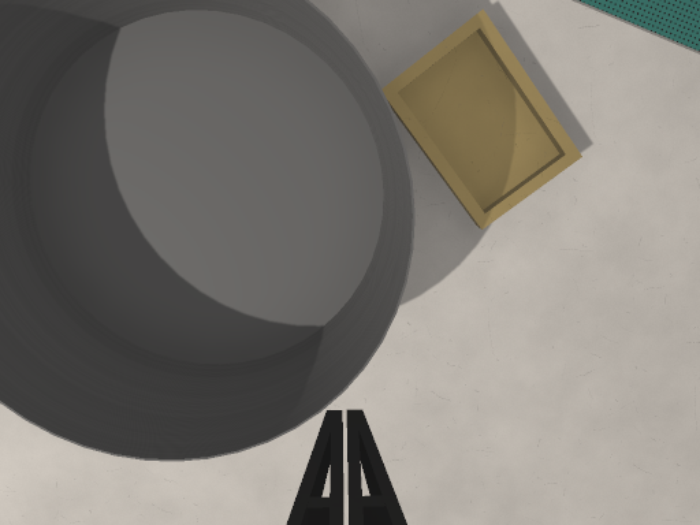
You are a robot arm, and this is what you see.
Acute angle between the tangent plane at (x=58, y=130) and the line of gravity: 90 deg
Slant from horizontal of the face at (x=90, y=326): 79 deg
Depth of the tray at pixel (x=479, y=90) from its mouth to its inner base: 1.0 cm
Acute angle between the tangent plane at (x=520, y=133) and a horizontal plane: 0 deg
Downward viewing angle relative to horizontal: 77 deg
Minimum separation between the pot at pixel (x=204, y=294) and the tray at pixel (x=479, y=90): 1.1 cm
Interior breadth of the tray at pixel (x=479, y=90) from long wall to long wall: 5.7 cm
